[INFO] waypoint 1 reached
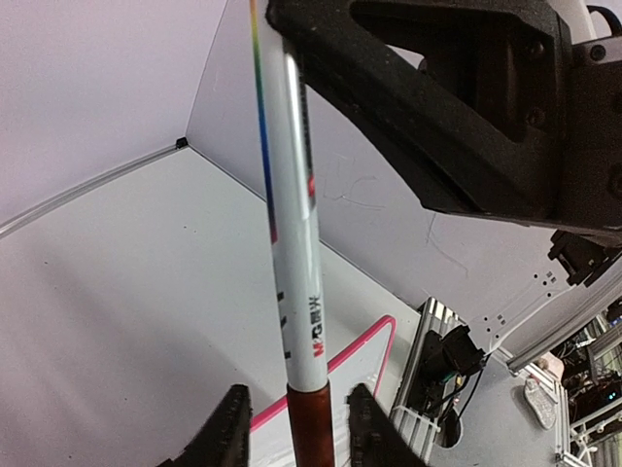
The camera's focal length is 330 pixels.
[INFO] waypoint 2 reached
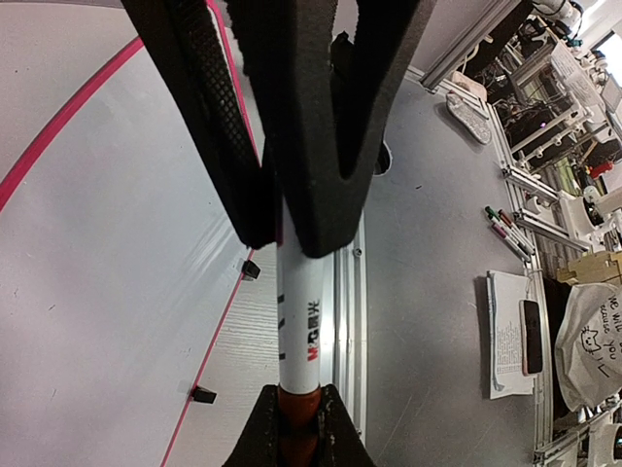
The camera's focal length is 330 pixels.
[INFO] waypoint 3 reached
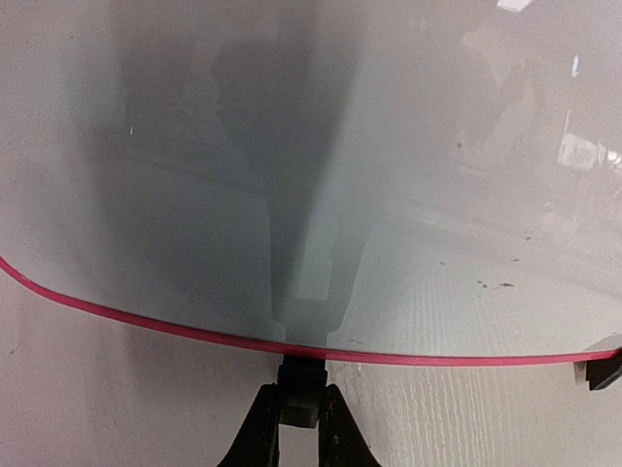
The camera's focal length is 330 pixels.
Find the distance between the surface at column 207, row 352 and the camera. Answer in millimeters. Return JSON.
{"result_mm": 114}
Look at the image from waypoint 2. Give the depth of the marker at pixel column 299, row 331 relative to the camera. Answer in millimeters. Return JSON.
{"result_mm": 70}
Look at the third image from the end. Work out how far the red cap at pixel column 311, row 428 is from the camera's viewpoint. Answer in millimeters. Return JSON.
{"result_mm": 74}
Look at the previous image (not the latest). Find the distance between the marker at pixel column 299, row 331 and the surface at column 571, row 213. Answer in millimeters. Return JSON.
{"result_mm": 1014}
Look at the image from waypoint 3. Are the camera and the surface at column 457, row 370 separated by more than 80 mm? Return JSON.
{"result": true}
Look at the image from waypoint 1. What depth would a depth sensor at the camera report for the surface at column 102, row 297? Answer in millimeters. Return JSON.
{"result_mm": 443}
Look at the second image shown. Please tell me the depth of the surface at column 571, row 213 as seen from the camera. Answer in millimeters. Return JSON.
{"result_mm": 729}
